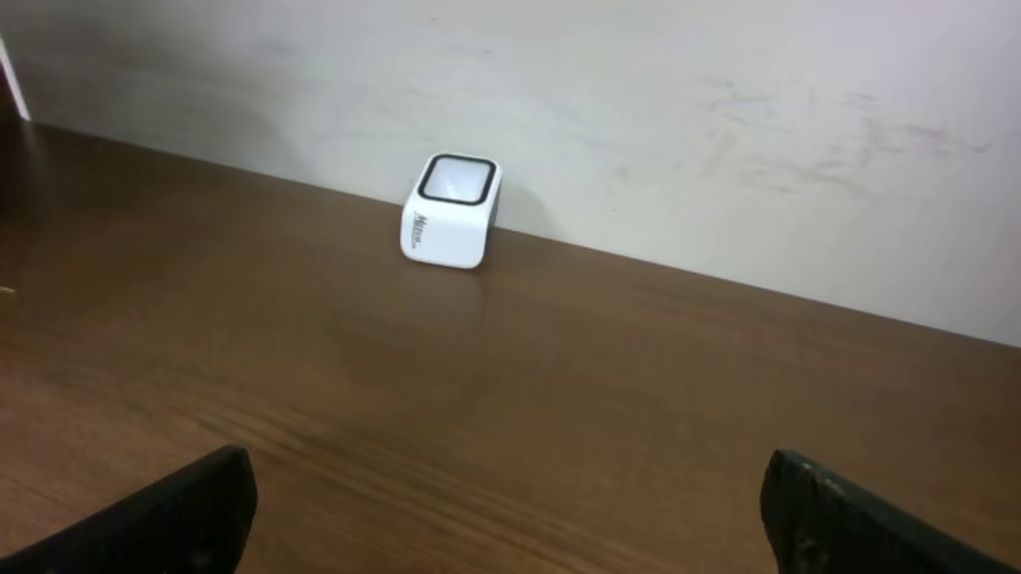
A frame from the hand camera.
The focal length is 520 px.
What would you say the width of the scanner is? [inches] Leave out the unit.
=> 3.7
Give me the depth of the scanner. [inches] Leave out the unit.
=> 20.9
